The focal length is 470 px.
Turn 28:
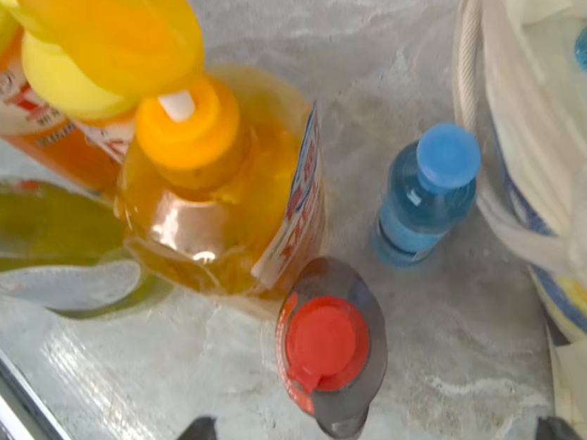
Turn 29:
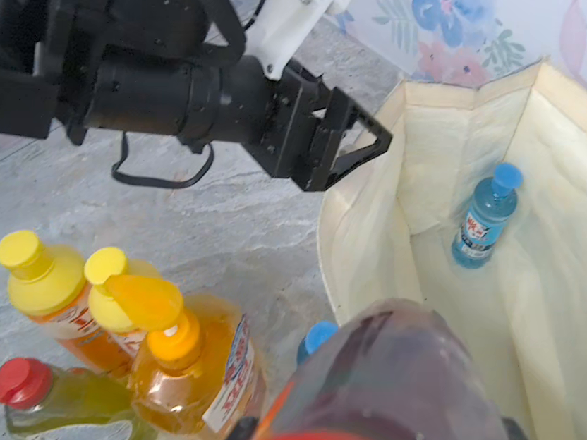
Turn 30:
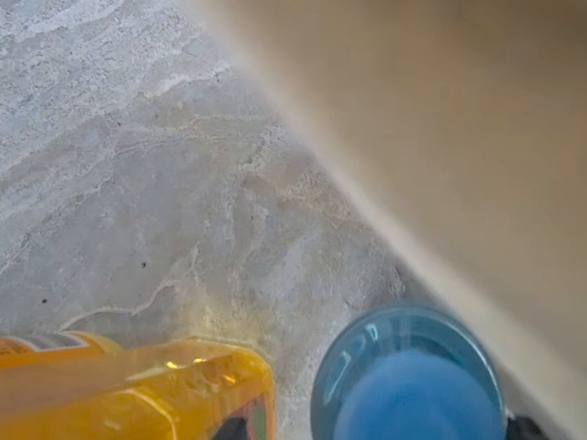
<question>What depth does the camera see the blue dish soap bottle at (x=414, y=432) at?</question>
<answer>Estimated at 8.5 centimeters.</answer>
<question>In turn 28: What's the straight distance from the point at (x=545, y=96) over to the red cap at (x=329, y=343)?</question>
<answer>Close to 10.6 centimeters.</answer>
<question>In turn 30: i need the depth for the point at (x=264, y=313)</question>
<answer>It's about 26.5 centimeters away.</answer>
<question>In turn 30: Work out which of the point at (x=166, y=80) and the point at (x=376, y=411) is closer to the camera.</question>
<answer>That would be the point at (x=376, y=411).</answer>
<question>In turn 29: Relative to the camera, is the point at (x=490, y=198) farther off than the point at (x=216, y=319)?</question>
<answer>yes</answer>
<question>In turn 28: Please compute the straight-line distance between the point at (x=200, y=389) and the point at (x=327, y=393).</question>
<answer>Looks like 21.3 centimeters.</answer>
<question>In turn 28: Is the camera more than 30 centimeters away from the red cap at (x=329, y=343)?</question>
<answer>no</answer>
